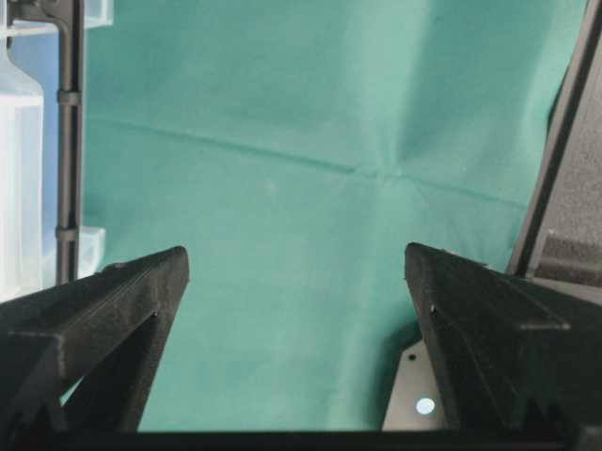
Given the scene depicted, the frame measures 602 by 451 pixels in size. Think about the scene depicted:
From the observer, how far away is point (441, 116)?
35.8cm

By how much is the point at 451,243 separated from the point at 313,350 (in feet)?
0.371

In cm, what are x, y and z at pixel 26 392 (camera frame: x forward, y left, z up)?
(8.4, 3.7, -2.2)

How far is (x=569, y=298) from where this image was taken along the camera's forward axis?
10.6 cm

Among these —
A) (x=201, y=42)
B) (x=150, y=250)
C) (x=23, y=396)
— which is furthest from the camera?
(x=150, y=250)

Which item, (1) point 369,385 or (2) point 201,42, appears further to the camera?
(1) point 369,385

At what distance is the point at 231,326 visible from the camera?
0.396 meters

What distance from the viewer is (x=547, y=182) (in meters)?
0.368

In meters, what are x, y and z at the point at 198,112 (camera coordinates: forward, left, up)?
(0.354, 0.058, 0.071)

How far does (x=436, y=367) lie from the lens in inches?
5.48

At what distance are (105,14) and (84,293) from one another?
0.854 ft

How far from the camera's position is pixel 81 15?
251 mm

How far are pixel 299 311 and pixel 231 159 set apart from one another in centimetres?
10.7

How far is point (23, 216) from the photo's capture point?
0.670 ft

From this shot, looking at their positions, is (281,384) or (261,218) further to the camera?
(281,384)

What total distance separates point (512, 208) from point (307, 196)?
0.126m

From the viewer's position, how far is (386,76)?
350 millimetres

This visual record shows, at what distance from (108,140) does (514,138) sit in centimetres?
23.9

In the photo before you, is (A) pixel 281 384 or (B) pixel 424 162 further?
(A) pixel 281 384

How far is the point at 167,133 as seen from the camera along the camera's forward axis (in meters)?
0.357

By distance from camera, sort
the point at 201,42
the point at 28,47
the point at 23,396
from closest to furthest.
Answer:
the point at 23,396 < the point at 28,47 < the point at 201,42

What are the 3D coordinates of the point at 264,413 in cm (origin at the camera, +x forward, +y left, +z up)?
(41.7, 2.3, -12.3)

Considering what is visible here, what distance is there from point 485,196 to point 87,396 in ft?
0.989
